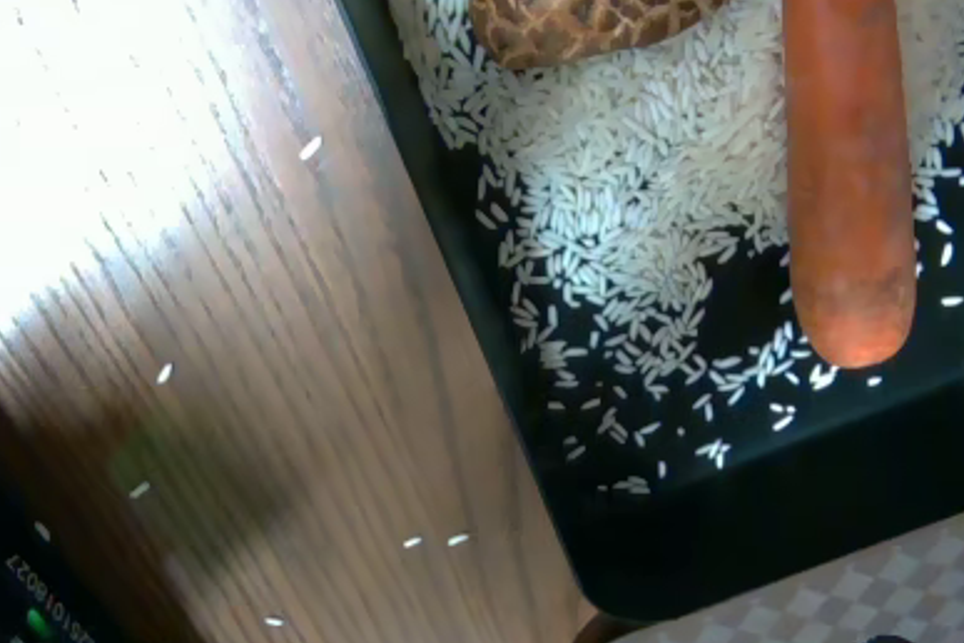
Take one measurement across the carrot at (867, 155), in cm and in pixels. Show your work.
Real size ~ 2.5 cm
Opposite edges: (792, 158), (909, 154)
Size in the image = sqrt((909 - 792)**2 + (158 - 154)**2) = 117 px
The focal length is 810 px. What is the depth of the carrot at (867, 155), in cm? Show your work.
Depth = focal length * real size / size in the image = 810 * 2.5 / 117 = 17.3 cm
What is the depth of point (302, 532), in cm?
24.9
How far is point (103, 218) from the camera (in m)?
0.193
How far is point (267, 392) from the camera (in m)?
0.222
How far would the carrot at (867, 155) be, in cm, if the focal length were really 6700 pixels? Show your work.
Depth = focal length * real size / size in the image = 6700 * 2.5 / 117 = 143.2 cm
